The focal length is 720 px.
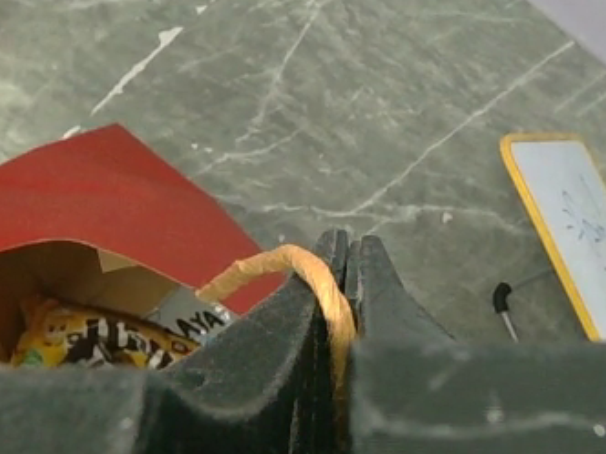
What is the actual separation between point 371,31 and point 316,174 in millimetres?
146

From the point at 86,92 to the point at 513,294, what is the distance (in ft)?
1.20

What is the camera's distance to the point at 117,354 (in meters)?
0.43

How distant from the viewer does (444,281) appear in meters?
0.57

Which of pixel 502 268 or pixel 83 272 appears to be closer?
pixel 83 272

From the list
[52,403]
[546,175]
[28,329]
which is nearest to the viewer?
[52,403]

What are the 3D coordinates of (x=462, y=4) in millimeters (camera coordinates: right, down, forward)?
(150, -210, 650)

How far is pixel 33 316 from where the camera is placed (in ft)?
1.45

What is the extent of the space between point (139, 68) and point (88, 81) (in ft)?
0.12

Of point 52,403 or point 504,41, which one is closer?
point 52,403

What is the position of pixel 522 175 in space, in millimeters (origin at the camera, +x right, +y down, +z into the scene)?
(140, -32, 447)

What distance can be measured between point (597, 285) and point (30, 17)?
44.2cm

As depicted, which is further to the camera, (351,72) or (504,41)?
(504,41)

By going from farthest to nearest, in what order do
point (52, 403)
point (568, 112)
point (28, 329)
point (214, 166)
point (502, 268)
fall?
point (568, 112) → point (502, 268) → point (214, 166) → point (28, 329) → point (52, 403)

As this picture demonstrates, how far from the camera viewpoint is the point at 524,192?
0.45 meters

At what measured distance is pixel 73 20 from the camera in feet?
1.76

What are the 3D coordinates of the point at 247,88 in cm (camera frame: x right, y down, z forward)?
(-4.3, -10.9, 56.2)

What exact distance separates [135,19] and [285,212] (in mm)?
187

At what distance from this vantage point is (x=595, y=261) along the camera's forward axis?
1.612ft

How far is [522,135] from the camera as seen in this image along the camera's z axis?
1.577 ft

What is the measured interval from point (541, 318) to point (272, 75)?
0.30m

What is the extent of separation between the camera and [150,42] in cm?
54.9

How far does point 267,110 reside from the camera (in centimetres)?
56.2
